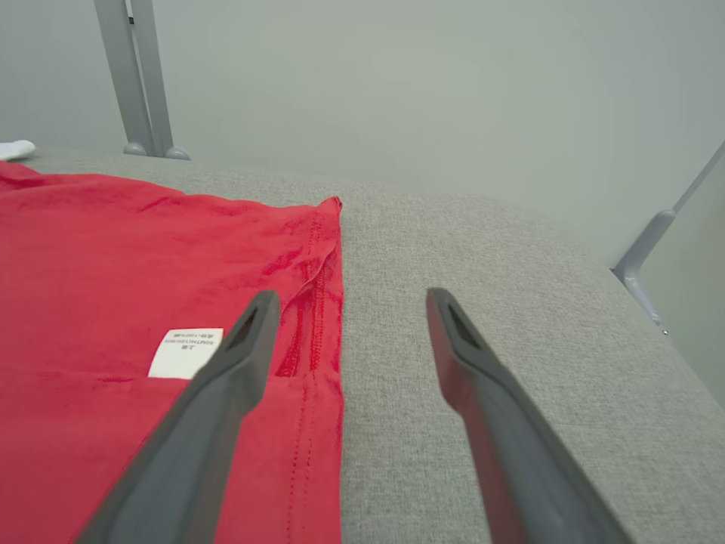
<question>Which of these is closer to the viewer: the point at (129, 395) or the point at (192, 196)?</question>
<answer>The point at (129, 395), by the look of it.</answer>
<question>Would you say the point at (565, 392) or the point at (236, 199) is farther from the camera?</question>
<answer>The point at (236, 199) is more distant.</answer>
<question>How much distance separates the camera from the point at (41, 69)?</question>
<answer>Close to 20.6 inches.</answer>
